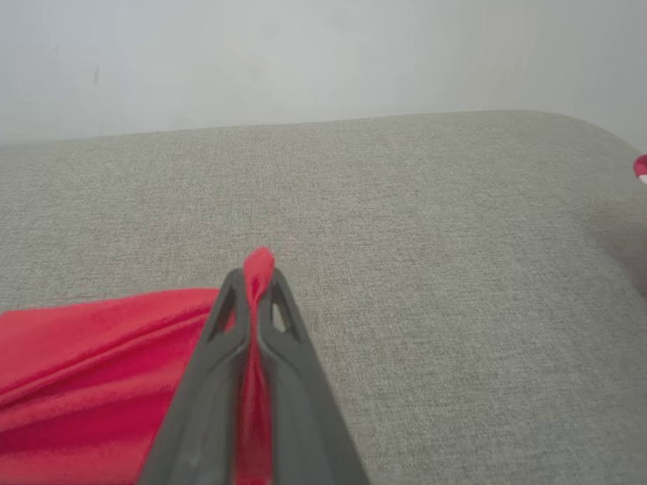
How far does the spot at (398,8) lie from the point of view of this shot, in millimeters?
roughly 467 millimeters

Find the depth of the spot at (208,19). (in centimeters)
roughly 43.7 centimeters

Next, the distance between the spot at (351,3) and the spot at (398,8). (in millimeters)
roughly 52 millimeters

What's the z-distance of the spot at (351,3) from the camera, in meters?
roughly 0.455 meters

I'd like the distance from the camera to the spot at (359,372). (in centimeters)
roughly 15.7 centimeters

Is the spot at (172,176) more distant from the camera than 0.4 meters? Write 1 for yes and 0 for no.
0

